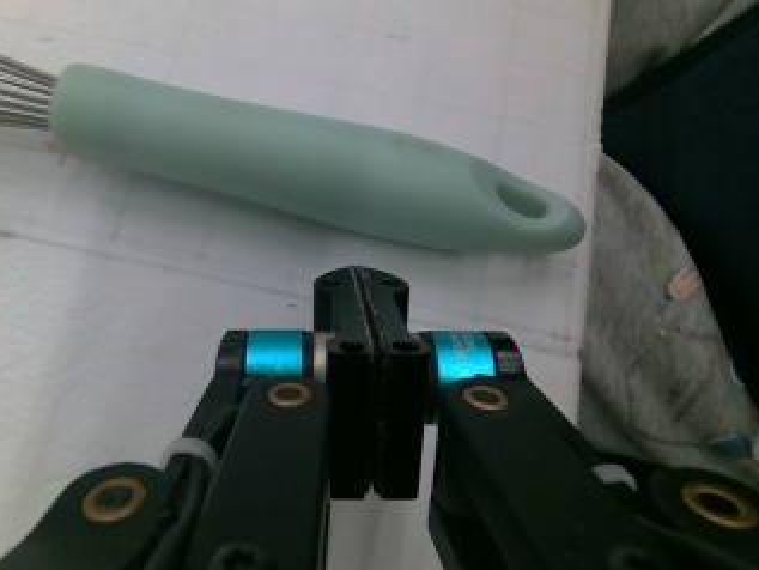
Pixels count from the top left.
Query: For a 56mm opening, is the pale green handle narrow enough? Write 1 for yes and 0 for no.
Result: 1
